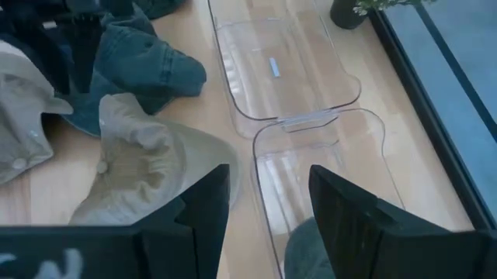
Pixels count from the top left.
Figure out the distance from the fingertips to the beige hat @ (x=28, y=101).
I'd put it at 35.0 centimetres.
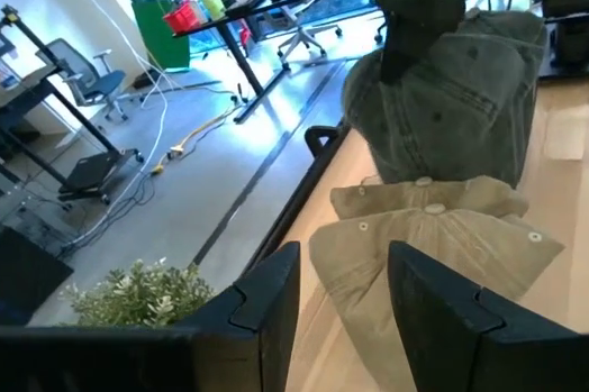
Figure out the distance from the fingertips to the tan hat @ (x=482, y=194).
I'd put it at 23.1 centimetres.
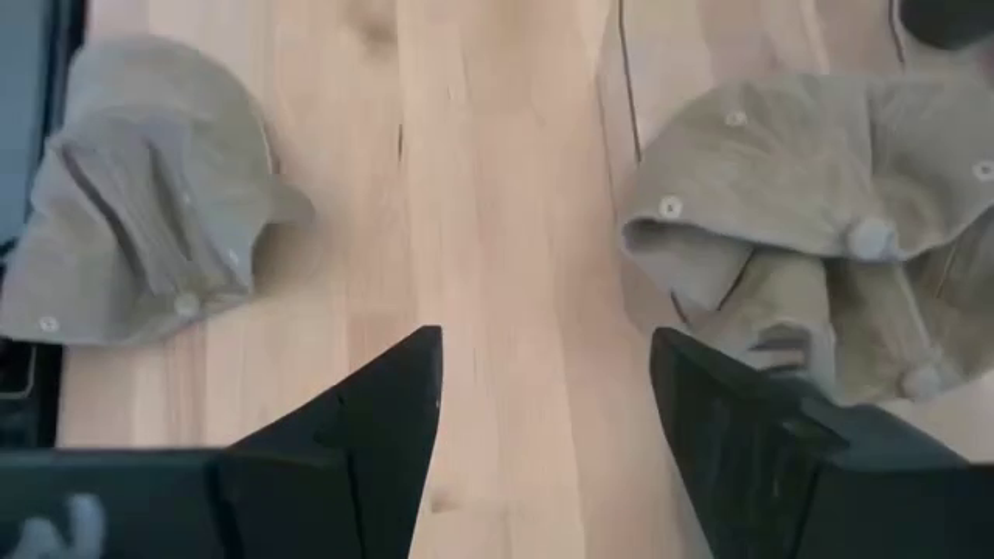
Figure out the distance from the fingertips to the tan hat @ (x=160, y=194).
I'd put it at 30.7 centimetres.
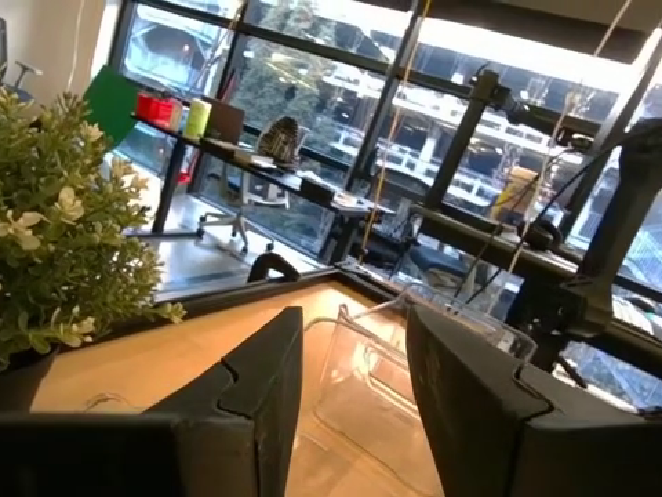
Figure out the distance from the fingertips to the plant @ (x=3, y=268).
I'd put it at 17.3 centimetres.
